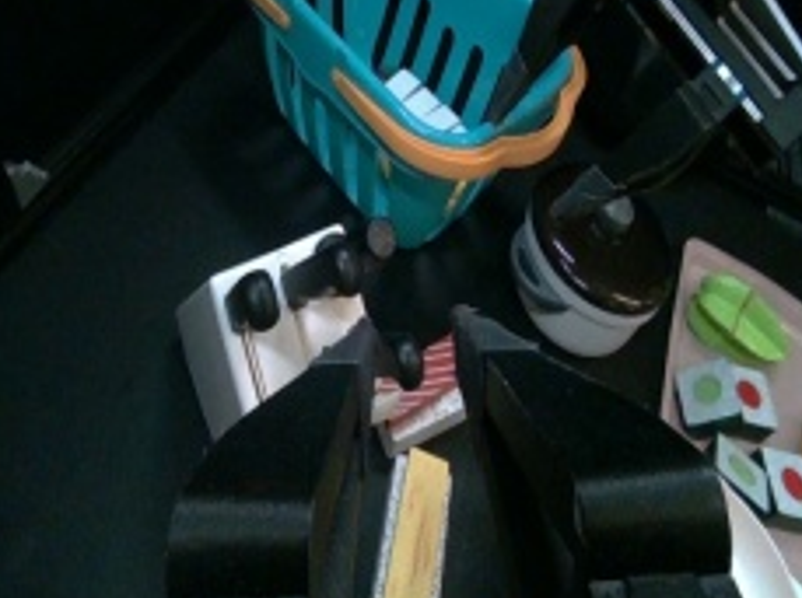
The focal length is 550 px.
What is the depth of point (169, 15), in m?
0.478
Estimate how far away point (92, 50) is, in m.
0.408
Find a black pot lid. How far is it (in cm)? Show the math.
Location: (621, 264)
Edges: (562, 278), (637, 204)
Apparent size = sqrt((637 - 562)^2 + (278 - 204)^2) = 105 px
Actual size ≈ 8.0 cm
Distance from the camera = focal length * actual size / apparent size = 550 * 8.0 / 105 = 41.9 cm
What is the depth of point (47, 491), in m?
0.310
